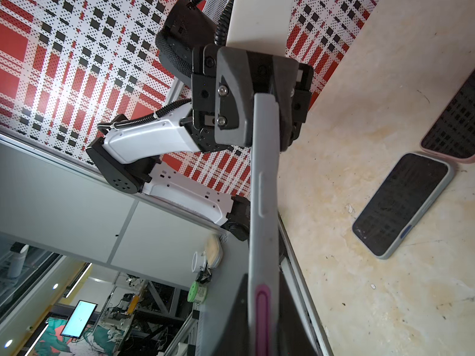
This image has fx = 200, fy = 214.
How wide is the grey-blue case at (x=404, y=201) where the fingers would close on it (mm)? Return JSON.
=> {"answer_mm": 70}
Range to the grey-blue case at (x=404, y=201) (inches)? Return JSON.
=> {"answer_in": 11.3}
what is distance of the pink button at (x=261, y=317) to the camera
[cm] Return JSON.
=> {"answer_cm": 6.4}
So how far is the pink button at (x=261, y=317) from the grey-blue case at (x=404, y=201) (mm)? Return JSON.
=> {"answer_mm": 302}
